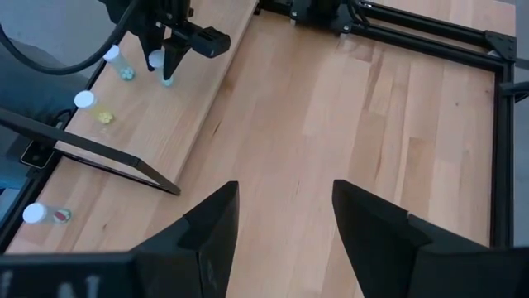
Reading the camera's view from left to right, is the gripper reached before the round white cap at <35, 211>?
No
Taking image rows numbered from the top, is the row of the round white cap at <35, 211> minus the row of the bottle at <85, 99> negative or positive?
Positive
If the robot shifts sideways to the camera's left, does it go away from or toward the bottle at <85, 99>?
Toward
